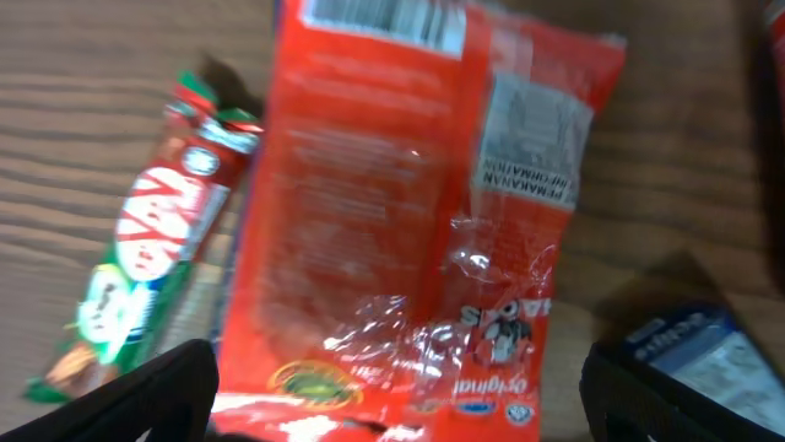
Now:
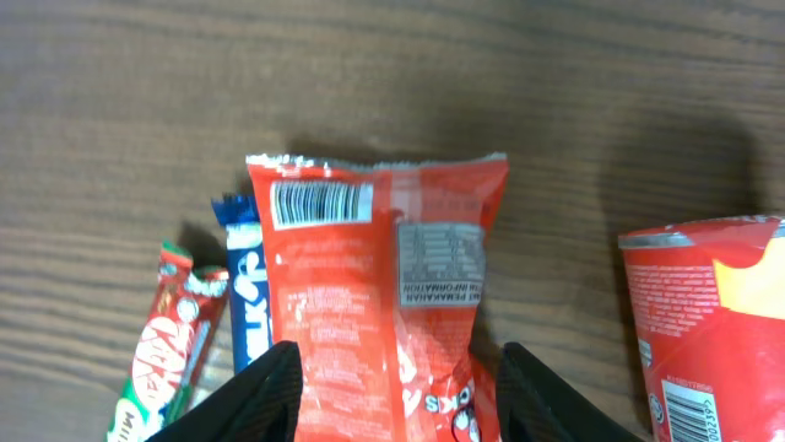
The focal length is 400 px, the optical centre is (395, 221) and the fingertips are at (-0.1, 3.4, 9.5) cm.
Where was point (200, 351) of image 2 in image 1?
[212, 220]
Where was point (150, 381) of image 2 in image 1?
[141, 247]
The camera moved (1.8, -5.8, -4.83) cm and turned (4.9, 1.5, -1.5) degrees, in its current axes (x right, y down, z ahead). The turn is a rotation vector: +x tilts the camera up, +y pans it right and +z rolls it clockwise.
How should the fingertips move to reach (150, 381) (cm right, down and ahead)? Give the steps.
In image 1: (141, 247)
Lens distortion: small
Without the rotation = (141, 247) rotated by (-4.9, -1.5, 1.5) degrees = (123, 275)
Shift in y = 275 - 381 = -106 px
Pixels from centre = 275 - 221 = 54 px
Depth = (focal length * move down - pixels from centre * move ahead) / shift = (400 * (-5.8) - 54 * (-4.83)) / (-106) = (-2320 - (-260.82)) / (-106) = -2059.18 / (-106) = 19.4 cm
Right of the camera: about -12.1 cm
Down from the camera: about 7.8 cm
Offset = (right, down, depth) - fingertips = (-12.1, 7.8, 19.4) - (-0.1, 3.4, 9.5) = (-12.0, 4.4, 9.9) cm
Between the fingers? no
